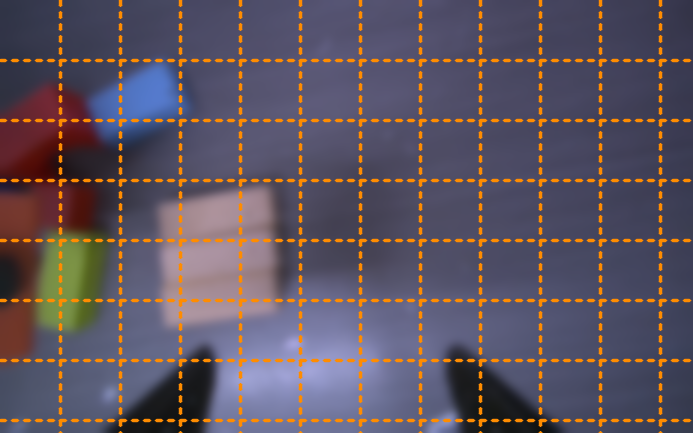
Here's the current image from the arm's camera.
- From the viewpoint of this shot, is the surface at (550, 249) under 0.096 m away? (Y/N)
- N
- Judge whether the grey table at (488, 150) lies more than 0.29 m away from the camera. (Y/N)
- N
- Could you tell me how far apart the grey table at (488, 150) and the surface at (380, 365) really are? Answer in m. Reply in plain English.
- Straight line: 0.146 m.
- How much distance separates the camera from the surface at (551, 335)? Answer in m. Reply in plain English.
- Maybe 0.149 m.
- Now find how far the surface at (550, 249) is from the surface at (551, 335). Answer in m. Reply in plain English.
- Around 0.050 m, point to point.
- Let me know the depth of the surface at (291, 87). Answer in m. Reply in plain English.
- The depth is 0.166 m.
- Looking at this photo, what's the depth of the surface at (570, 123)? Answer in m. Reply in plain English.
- 0.149 m.
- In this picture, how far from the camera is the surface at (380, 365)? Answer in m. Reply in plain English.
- 0.158 m, roughly.
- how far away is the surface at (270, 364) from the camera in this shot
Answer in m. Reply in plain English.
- Somewhere near 0.165 m.
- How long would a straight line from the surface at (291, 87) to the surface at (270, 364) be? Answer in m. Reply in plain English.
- Roughly 0.177 m in a straight line.
